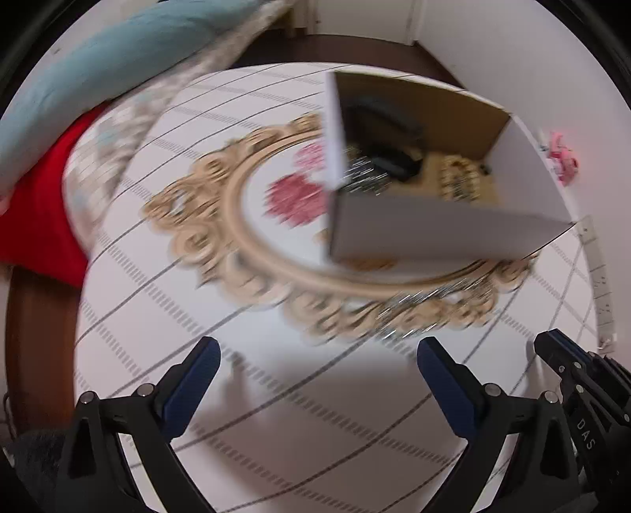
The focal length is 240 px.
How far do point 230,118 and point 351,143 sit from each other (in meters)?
0.135

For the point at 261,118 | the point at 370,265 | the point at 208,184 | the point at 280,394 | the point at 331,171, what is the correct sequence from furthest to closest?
the point at 261,118, the point at 208,184, the point at 370,265, the point at 280,394, the point at 331,171

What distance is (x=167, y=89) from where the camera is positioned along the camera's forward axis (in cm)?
24.7

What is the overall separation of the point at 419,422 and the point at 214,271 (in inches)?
6.57

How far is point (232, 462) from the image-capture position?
0.357 feet

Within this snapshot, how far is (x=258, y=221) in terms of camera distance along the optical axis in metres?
0.165

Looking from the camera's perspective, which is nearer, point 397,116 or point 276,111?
point 397,116

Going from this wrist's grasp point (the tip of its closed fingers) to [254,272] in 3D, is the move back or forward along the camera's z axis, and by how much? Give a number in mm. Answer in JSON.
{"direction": "forward", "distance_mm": 22}

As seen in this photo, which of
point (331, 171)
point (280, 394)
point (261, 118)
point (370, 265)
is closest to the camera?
point (331, 171)

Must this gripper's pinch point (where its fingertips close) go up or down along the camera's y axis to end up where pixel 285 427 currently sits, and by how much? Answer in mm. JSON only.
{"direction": "down", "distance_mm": 60}

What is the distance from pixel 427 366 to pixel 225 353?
0.373ft

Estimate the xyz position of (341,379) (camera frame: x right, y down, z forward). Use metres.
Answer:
(0.014, 0.065, 0.131)

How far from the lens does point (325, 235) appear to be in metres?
0.162

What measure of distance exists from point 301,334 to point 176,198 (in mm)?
150

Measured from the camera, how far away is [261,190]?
174mm

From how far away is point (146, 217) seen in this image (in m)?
0.166

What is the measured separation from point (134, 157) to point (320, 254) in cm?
24.2

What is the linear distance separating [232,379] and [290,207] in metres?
0.121

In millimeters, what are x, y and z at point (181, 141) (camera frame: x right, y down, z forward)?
(-142, -131, 198)

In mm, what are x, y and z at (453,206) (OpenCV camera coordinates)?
(61, -28, 95)

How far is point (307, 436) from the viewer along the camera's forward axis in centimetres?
11.8

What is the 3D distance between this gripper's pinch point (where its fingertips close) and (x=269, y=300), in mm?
36

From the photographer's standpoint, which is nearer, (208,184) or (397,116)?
(397,116)

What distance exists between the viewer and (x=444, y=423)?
0.119m

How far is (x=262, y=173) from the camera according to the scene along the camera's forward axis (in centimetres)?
18.1

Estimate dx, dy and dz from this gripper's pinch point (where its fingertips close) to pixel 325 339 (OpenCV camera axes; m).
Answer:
(0.005, 0.008, 0.008)

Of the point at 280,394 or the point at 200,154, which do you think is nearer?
the point at 280,394
